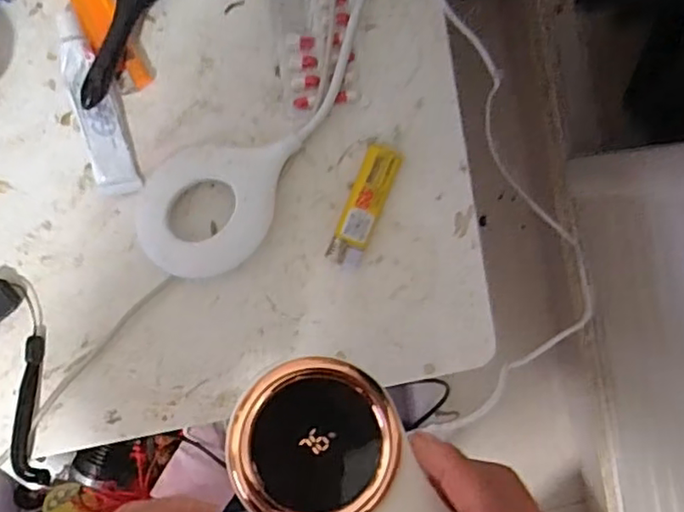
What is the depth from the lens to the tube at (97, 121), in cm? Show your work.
Edge pixels: (66, 8), (125, 193)
Physical size parallel to the image plane ≈ 12.4 cm
Apparent size = √((125 - 66)² + (193 - 8)²) = 194 px
Focal length ≈ 620 px
Depth = focal length · physical size / apparent size = 620 · 12.4 / 194 = 39.6 cm
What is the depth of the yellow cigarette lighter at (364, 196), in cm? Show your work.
Edge pixels: (388, 145), (340, 264)
Physical size parallel to the image plane ≈ 8.5 cm
Apparent size = √((388 - 340)² + (264 - 145)²) = 128 px
Depth = focal length · physical size / apparent size = 620 · 8.5 / 128 = 41.2 cm
